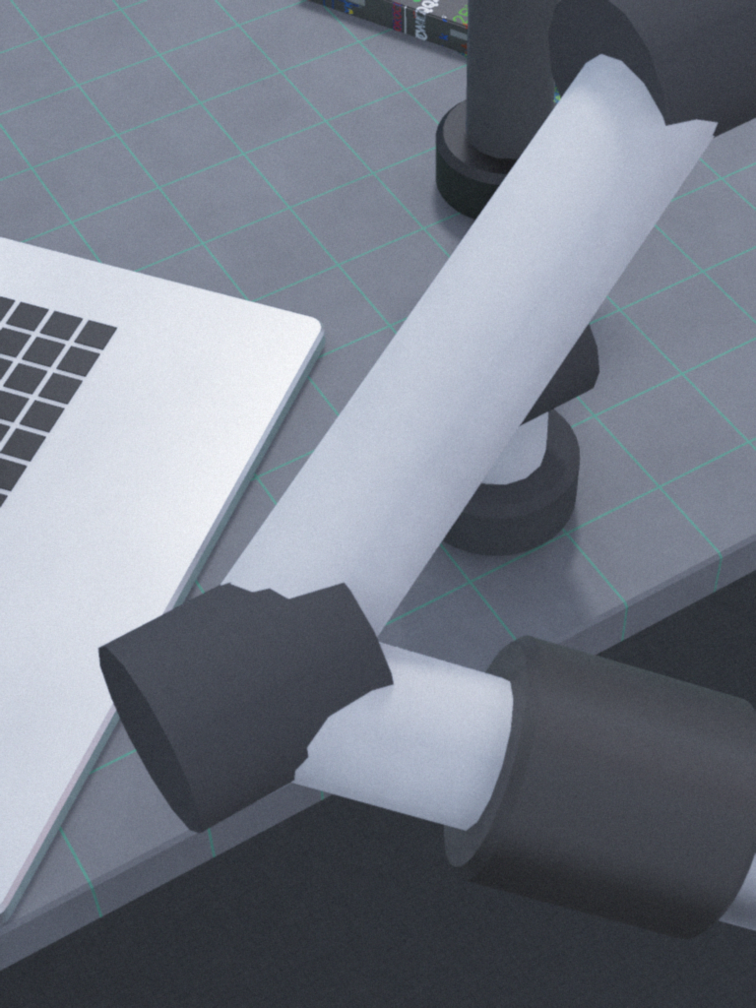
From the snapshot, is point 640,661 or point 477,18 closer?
point 477,18

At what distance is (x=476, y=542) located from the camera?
0.803 m

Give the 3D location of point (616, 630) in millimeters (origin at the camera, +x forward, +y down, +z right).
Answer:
(806, 56, 107)

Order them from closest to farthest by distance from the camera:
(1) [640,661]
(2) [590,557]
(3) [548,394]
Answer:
(3) [548,394] < (2) [590,557] < (1) [640,661]

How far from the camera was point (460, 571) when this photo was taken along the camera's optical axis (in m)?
0.809

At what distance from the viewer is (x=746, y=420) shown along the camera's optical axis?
86.1 centimetres

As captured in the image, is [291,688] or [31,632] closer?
[291,688]

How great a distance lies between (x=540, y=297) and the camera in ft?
1.666

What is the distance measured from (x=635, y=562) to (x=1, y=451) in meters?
0.297

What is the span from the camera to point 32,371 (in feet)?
2.870

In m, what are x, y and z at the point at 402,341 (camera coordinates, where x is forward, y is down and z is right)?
(0.511, -0.046, 0.007)

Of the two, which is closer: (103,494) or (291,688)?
(291,688)

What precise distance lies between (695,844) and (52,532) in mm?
409

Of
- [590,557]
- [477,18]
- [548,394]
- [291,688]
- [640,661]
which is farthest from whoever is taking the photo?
[640,661]

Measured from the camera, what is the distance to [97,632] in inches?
30.63

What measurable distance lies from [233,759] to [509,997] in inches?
46.81

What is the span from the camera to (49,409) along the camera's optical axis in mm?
859

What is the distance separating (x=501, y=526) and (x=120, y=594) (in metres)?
0.169

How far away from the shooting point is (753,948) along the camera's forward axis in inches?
63.53

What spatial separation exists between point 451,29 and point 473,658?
1.391 ft

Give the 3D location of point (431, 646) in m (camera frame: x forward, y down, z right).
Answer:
(0.784, 0.062, 0.023)

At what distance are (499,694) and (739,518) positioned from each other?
0.354 m

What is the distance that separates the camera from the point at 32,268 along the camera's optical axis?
3.025 feet
